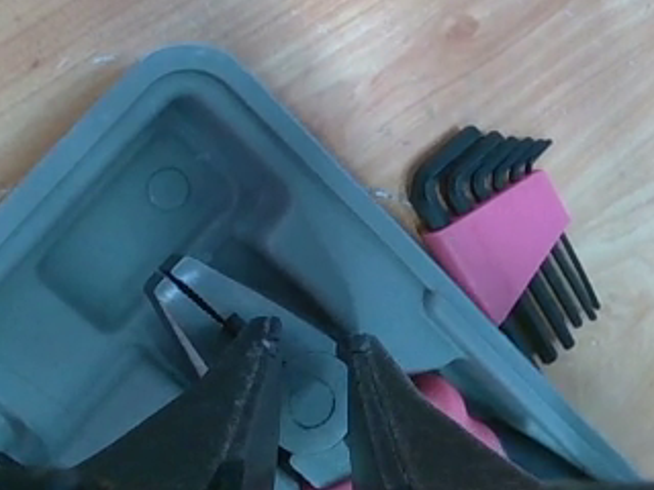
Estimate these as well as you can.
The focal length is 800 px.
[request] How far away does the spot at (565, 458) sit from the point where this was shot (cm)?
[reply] 18.1 cm
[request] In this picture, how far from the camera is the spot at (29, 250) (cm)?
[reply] 14.1 cm
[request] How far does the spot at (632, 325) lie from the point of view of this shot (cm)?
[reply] 21.4 cm
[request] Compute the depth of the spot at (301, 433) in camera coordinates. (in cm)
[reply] 15.7 cm
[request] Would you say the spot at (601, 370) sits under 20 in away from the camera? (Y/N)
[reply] Y
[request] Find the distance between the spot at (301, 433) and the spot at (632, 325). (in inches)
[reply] 4.1 in
